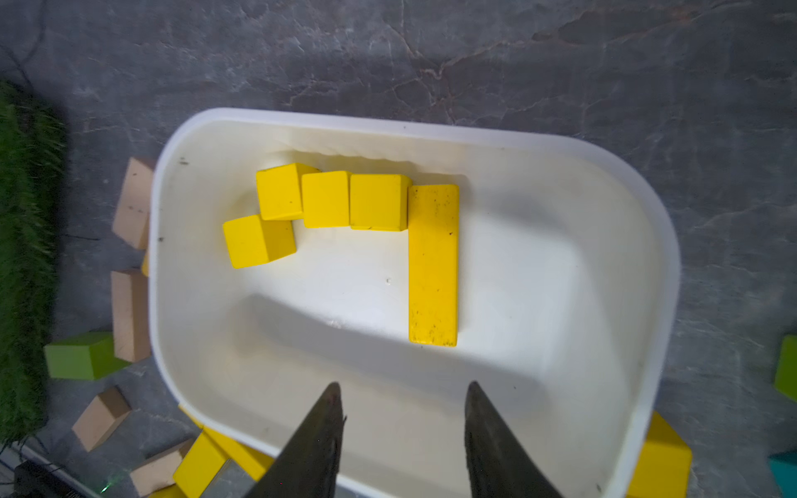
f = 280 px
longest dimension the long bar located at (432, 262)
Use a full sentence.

In the real world, the longest dimension of the long bar located at (432, 262) is about 90 mm.

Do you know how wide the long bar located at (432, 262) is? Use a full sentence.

The real-world width of the long bar located at (432, 262) is close to 29 mm.

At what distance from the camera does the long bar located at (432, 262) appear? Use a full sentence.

In camera coordinates, the long bar located at (432, 262) has a depth of 167 mm.

